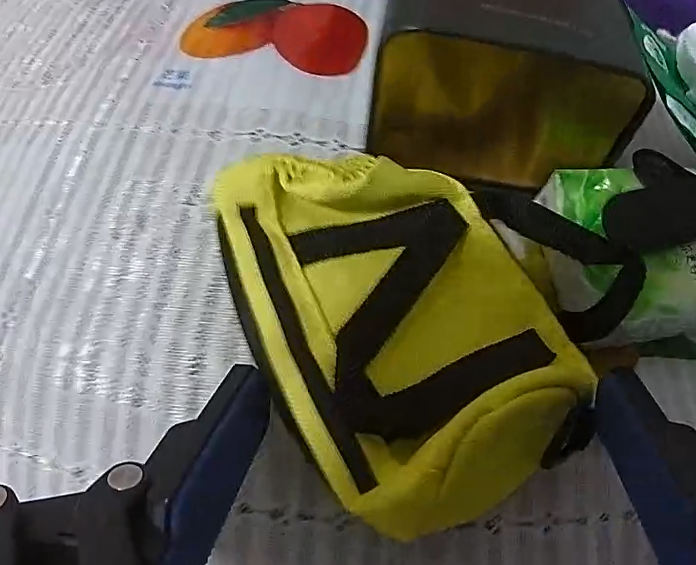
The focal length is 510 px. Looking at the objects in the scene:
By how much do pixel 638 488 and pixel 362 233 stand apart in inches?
3.45

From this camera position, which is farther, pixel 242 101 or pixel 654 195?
pixel 242 101

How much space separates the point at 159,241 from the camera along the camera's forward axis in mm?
154

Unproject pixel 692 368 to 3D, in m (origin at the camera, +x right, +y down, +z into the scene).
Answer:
(0.110, 0.031, 0.138)

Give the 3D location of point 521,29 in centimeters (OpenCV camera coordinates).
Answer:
(4.4, -6.6, 11.6)

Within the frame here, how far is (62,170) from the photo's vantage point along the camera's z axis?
165 millimetres

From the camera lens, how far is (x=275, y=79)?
18.7cm

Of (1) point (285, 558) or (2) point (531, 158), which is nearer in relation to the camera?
(1) point (285, 558)

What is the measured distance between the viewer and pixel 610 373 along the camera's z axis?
0.319ft

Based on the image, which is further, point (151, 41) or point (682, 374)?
point (151, 41)

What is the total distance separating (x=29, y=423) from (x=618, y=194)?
7.30 inches

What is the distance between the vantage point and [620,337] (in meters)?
0.133

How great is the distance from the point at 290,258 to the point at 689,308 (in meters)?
0.116

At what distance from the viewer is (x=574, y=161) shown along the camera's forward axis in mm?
148

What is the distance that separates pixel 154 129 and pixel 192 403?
0.335 ft

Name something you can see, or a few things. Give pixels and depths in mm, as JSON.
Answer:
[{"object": "table", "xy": [26, 176], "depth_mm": 163}, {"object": "yellow fabric pouch", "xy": [392, 326], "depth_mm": 118}]

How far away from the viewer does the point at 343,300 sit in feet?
0.394

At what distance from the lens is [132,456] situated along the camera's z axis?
12.3 centimetres
